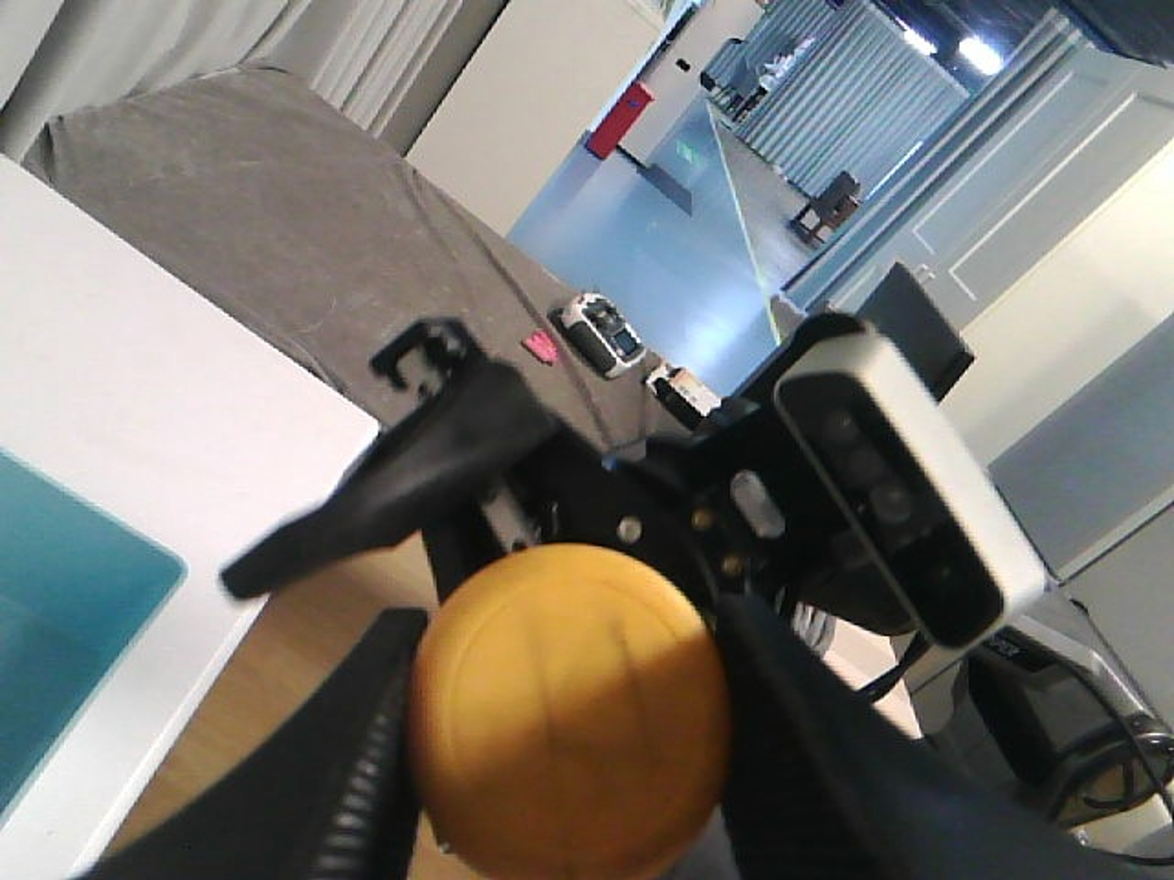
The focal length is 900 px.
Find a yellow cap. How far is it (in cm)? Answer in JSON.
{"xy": [569, 714], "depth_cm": 8.9}
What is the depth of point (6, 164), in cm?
86.7
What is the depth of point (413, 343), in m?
0.205
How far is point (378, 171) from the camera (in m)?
1.492
